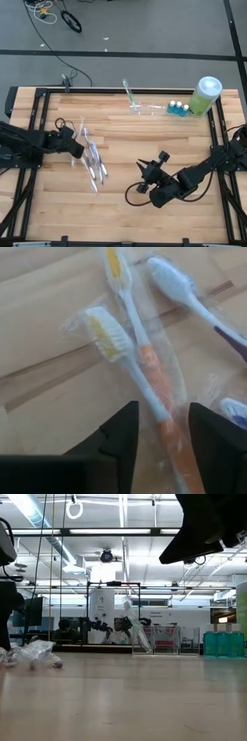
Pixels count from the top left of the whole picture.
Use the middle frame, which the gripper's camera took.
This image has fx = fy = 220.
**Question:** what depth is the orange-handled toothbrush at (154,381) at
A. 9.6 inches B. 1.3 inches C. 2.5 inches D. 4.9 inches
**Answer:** D.

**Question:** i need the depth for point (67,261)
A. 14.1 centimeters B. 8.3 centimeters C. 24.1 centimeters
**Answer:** A.

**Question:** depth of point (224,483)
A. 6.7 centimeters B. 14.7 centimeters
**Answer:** A.

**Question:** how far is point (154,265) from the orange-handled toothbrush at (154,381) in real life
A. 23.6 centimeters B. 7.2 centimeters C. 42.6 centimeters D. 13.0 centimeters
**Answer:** B.

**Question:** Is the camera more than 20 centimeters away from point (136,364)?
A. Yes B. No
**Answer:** B.

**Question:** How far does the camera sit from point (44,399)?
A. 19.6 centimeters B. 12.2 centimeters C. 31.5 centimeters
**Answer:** B.

